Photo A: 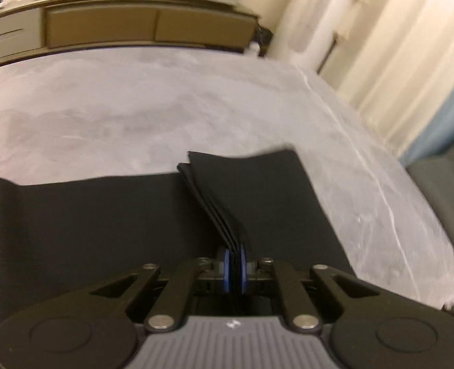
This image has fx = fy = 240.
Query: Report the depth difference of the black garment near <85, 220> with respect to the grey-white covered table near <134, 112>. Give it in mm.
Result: -89 mm
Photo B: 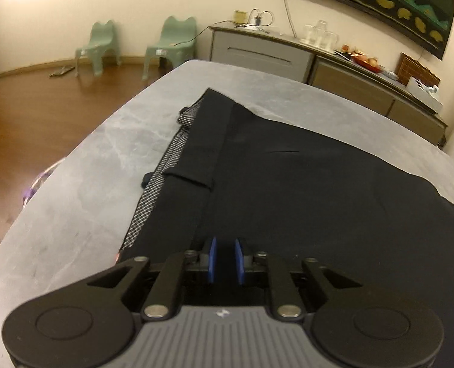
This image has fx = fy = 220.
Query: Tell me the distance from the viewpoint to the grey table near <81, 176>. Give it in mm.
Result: 198 mm
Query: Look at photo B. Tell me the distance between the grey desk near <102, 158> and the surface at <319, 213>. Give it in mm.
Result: 228 mm
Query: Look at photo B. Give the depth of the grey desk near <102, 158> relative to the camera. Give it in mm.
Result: 220 mm
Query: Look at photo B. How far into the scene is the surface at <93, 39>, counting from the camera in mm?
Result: 1627 mm
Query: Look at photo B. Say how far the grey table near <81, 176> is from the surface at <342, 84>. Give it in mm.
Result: 1462 mm
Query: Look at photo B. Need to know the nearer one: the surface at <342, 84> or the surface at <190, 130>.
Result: The surface at <190, 130>
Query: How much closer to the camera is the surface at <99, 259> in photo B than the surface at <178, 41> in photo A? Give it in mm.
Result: 1034 mm
